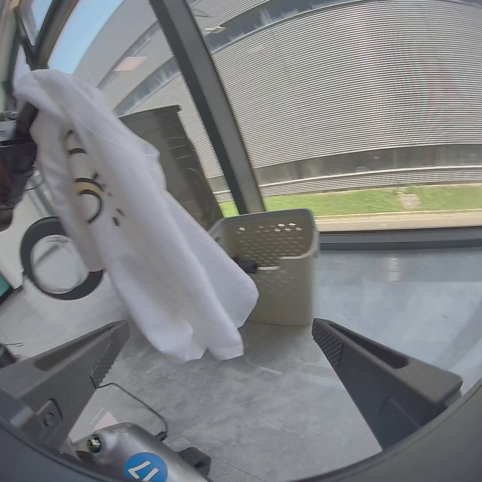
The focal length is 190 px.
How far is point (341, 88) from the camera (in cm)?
53.3
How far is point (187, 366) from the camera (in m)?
0.65
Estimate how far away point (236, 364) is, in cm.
59.9
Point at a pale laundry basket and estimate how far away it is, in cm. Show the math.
Pixel: (279, 241)
Endpoints: (262, 212), (272, 324)
Size in pixels = √((272 - 262)² + (324 - 212)²) = 112 px
Real size ≈ 41.9 cm
Distance from the camera = focal length · real size / size in pixels = 190 · 41.9 / 112 = 71.1 cm
